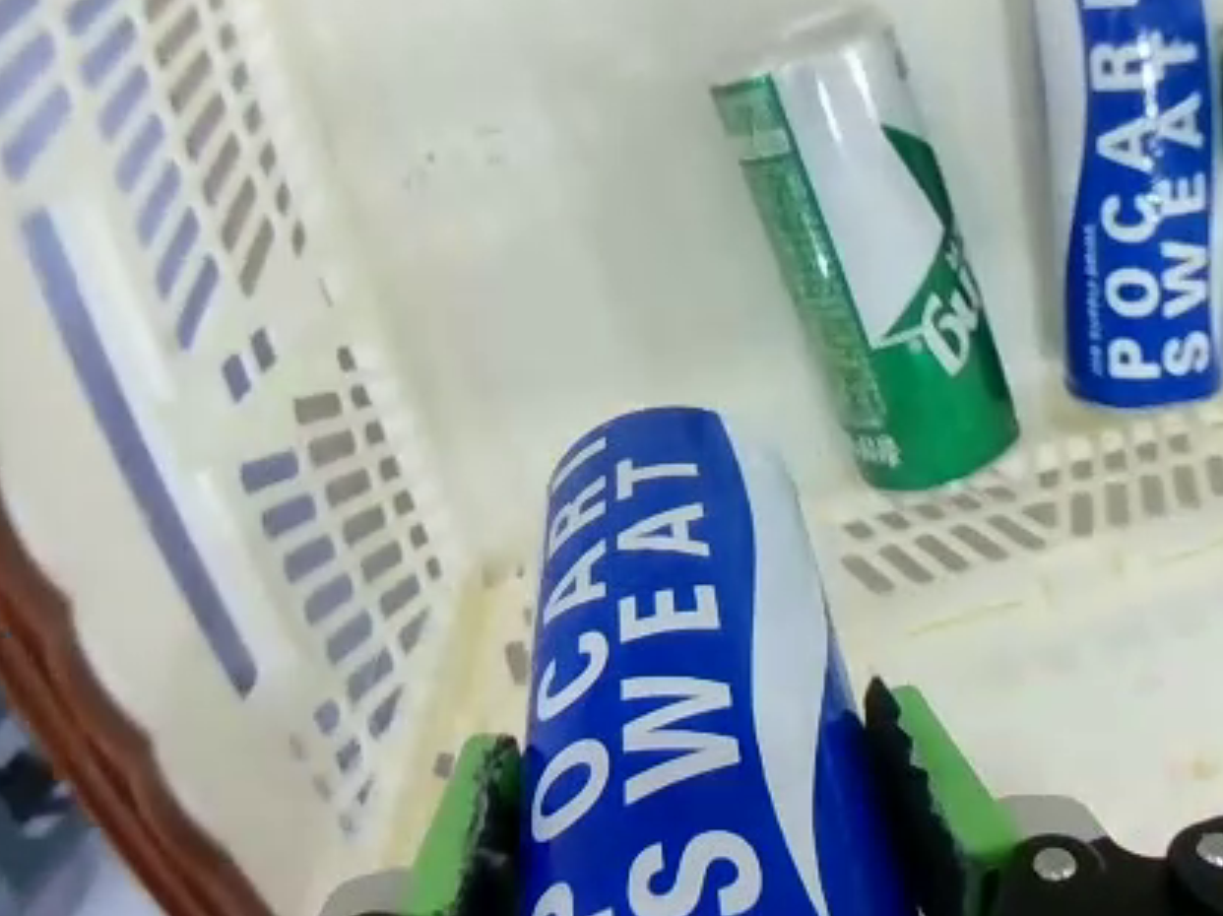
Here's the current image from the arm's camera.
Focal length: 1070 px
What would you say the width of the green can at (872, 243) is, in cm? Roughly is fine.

5 centimeters

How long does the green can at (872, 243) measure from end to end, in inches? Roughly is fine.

5 inches

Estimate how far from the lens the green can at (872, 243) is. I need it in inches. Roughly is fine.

11 inches

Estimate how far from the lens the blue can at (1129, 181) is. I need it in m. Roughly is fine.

0.27 meters

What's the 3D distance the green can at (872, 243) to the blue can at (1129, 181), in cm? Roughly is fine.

7 centimeters

